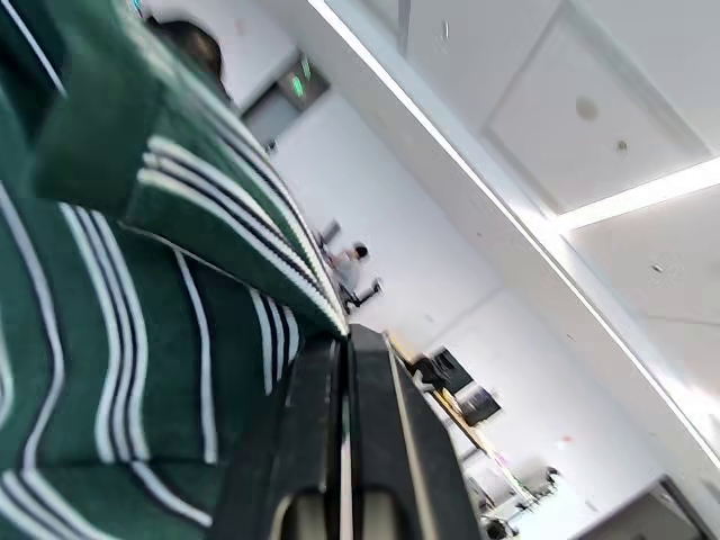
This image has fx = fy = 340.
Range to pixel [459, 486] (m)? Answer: 0.054 m
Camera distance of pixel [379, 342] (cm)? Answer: 8.5 cm
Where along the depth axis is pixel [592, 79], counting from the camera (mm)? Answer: 1774 mm
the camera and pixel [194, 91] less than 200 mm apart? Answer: yes
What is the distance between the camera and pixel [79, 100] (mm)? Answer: 71 mm
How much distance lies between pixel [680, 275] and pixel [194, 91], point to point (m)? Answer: 3.074 m
